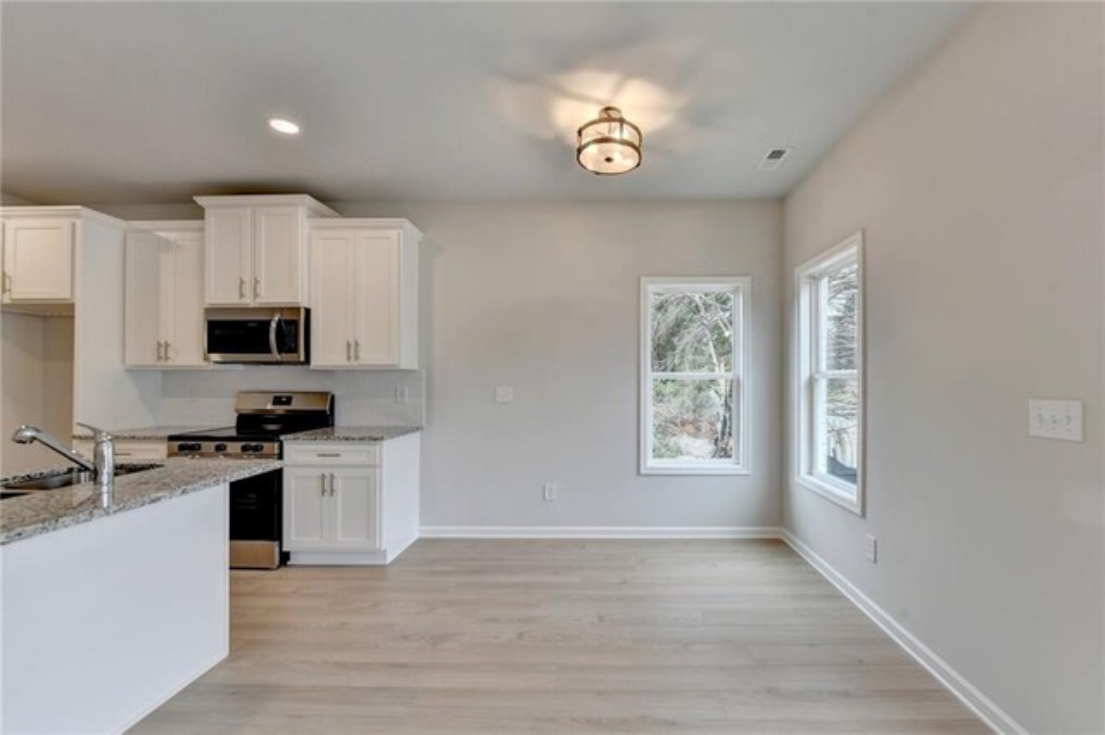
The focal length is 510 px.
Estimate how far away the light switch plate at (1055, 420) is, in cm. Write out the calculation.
Opposite edges: (1027, 420), (1083, 420)
Physical size ≈ 17.5 cm
Apparent size = 1083 - 1027 = 56 px
Depth = focal length × physical size / apparent size = 510 × 17.5 / 56 = 159.4 cm
